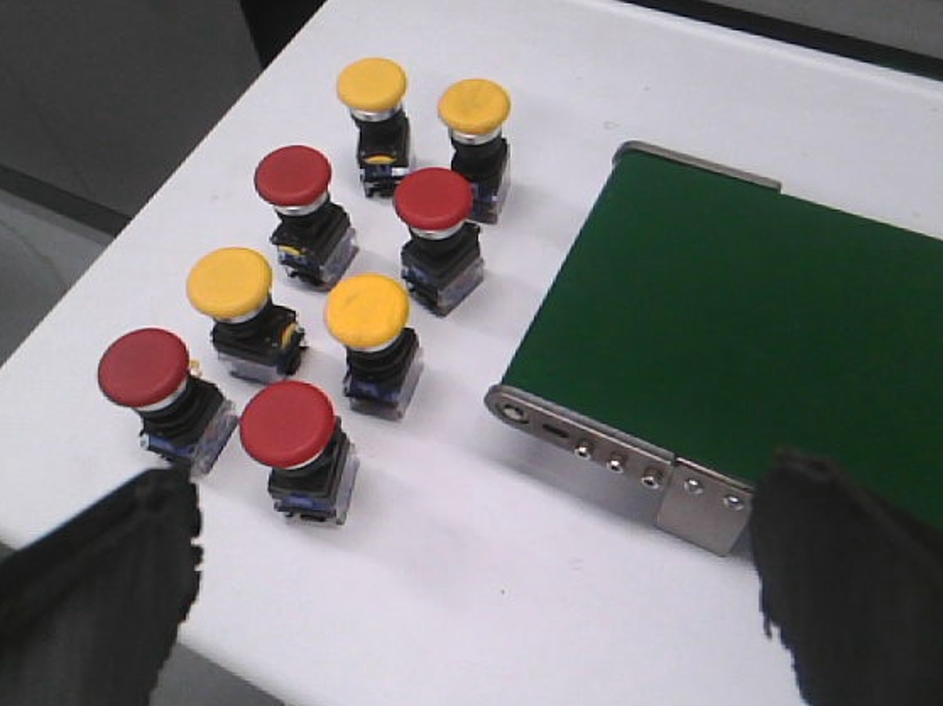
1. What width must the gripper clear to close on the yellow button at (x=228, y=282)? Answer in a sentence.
It measures about 0.037 m.
